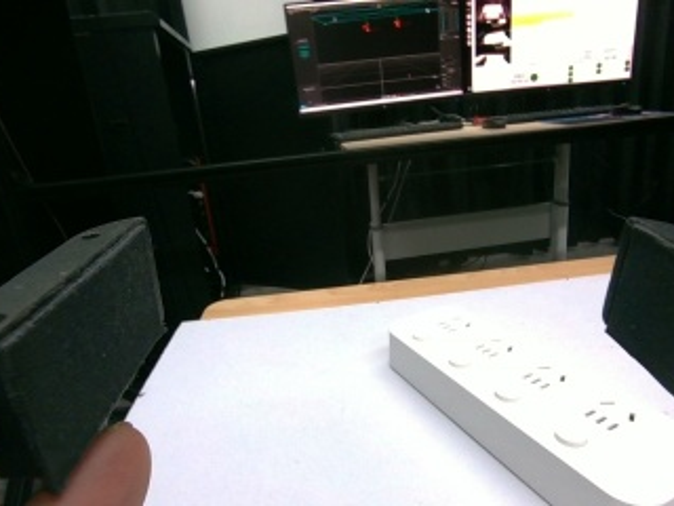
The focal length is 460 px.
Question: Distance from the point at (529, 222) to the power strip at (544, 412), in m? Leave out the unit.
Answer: 1.831

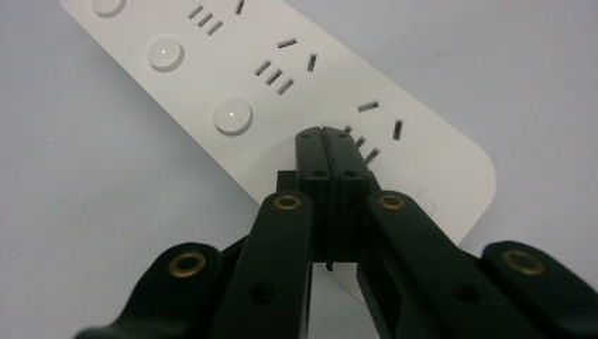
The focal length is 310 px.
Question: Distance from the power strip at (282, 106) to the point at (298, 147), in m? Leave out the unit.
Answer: 0.032

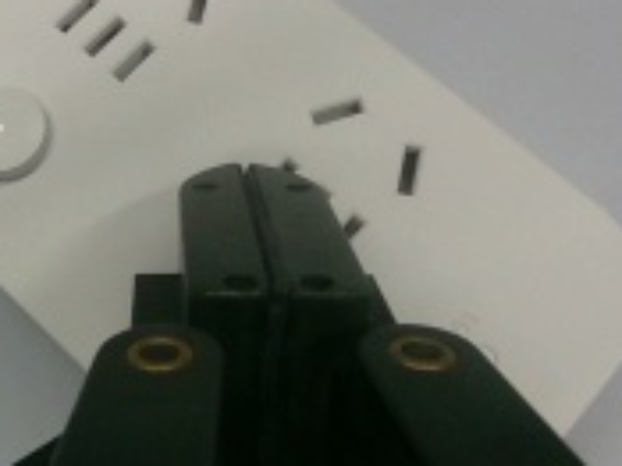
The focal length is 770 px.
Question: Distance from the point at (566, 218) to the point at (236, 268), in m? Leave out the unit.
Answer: 0.057

